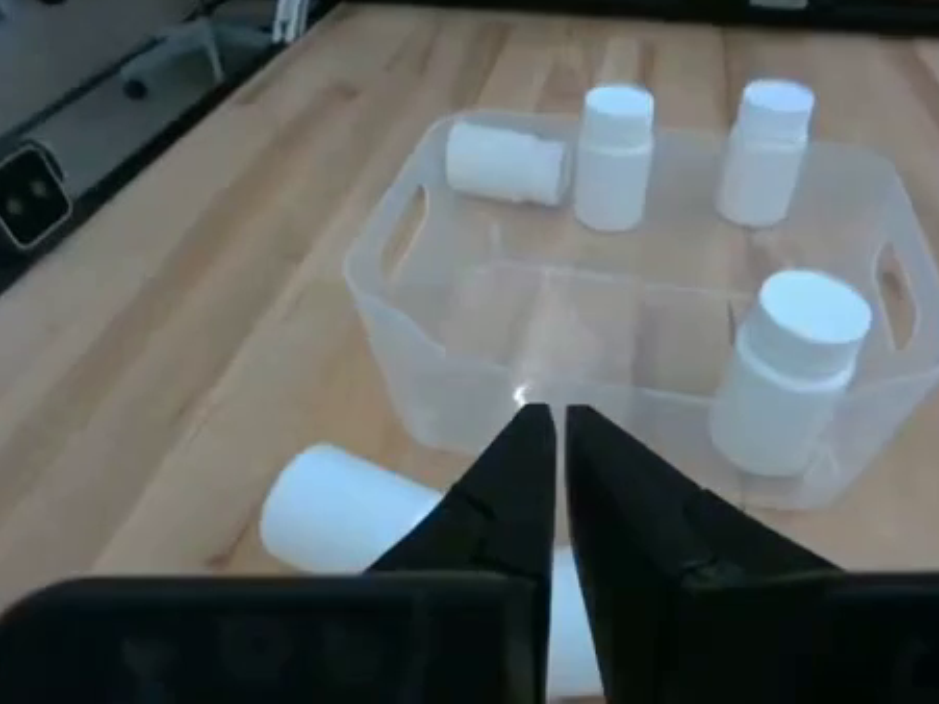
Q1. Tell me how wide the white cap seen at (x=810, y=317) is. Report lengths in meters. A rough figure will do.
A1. Roughly 0.03 m.

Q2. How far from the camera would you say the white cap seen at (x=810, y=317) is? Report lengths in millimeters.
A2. About 217 mm from the camera.

